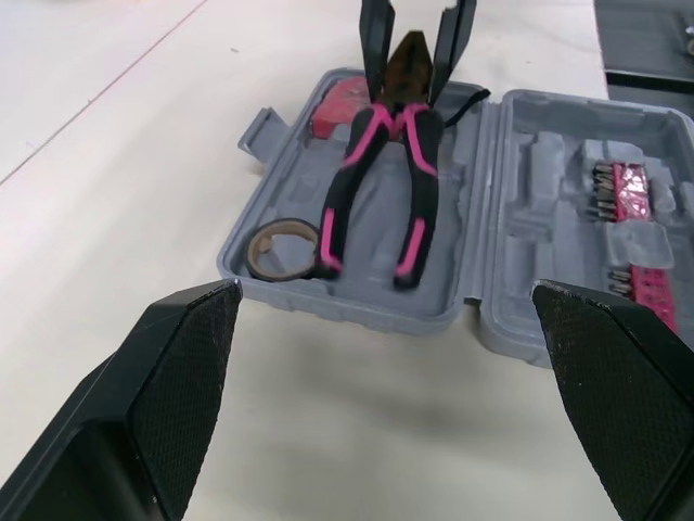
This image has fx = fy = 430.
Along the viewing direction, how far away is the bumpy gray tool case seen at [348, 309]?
0.195 metres
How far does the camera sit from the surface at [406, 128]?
0.222 metres
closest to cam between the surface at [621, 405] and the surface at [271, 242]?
The surface at [621, 405]
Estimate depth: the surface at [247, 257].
0.220 metres
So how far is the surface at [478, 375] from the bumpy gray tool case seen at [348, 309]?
0.064 metres
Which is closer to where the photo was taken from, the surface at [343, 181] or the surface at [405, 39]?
The surface at [343, 181]
